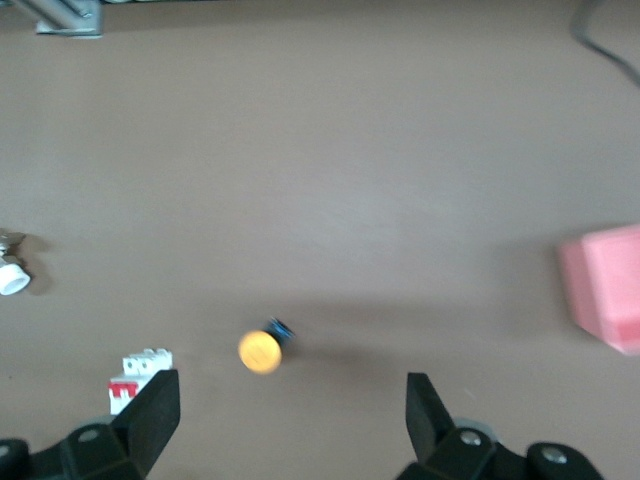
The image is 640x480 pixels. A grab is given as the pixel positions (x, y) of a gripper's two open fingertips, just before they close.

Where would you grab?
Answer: [[248, 324], [286, 366]]

